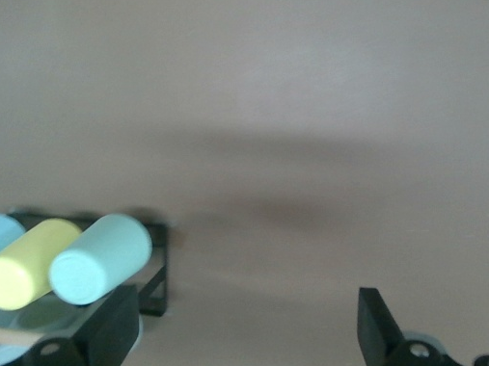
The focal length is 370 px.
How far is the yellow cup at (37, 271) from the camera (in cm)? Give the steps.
Real size ≈ 6.1 cm
Edge pixels: (15, 241), (50, 289)
Size in the image = √((50 - 15)² + (289 - 241)²) = 59 px
Depth = focal length × real size / size in the image = 370 × 6.1 / 59 = 38.3 cm
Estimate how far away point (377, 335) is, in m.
0.118
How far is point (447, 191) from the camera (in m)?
0.476
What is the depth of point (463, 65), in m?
0.451
